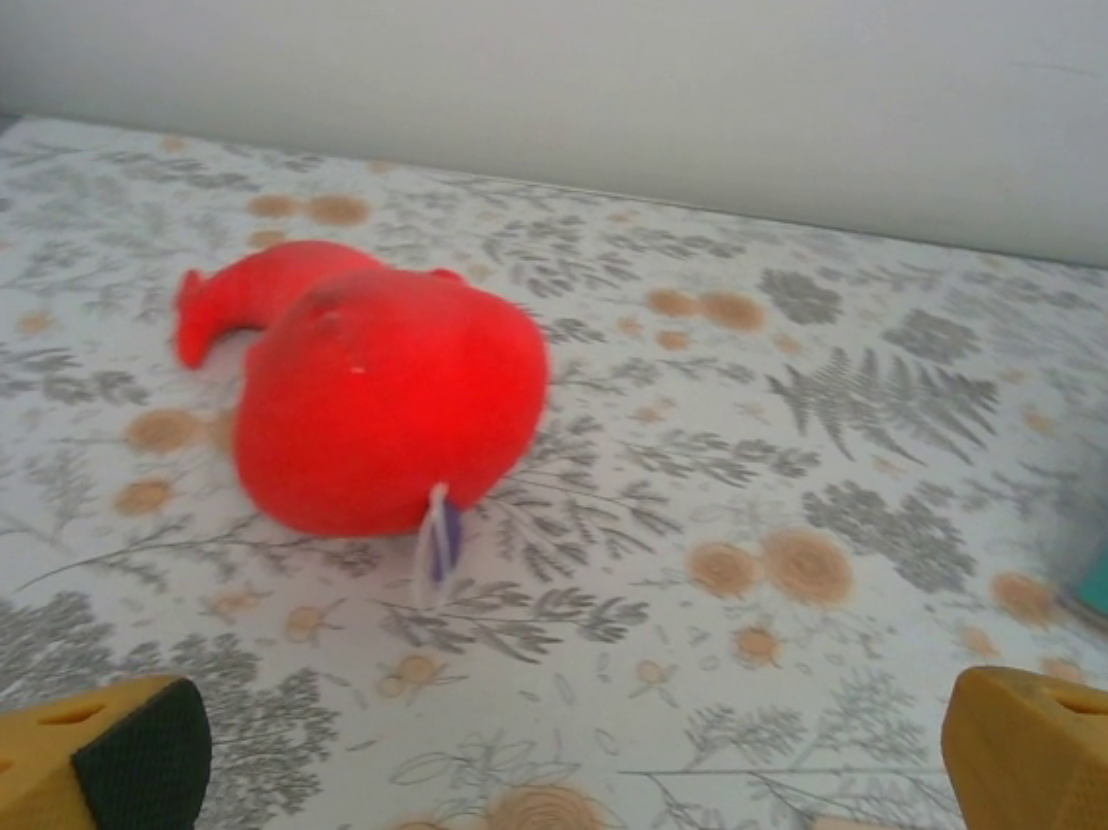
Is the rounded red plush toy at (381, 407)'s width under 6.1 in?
Yep.
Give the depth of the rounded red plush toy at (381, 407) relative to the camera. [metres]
0.259 m.
